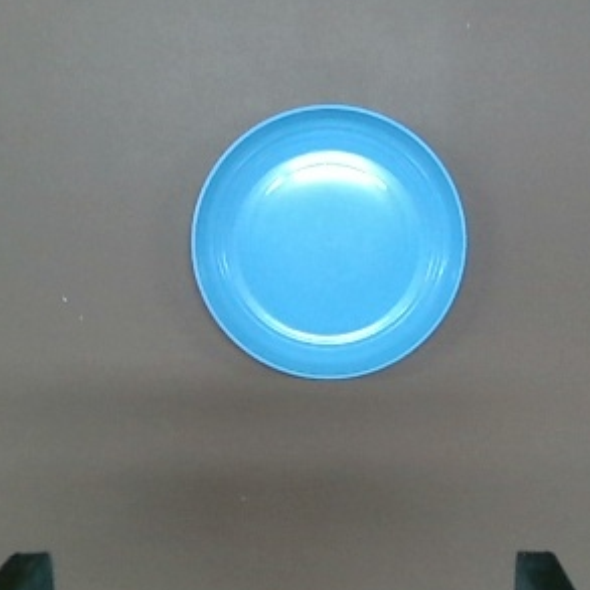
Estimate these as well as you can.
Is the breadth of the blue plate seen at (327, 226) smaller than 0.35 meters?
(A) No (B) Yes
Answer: (B)
